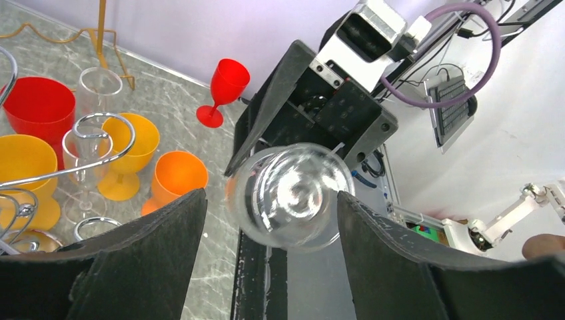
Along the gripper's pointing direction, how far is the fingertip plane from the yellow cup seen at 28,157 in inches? Looks like 6.7in.
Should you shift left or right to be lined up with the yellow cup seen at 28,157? Left, no doubt.
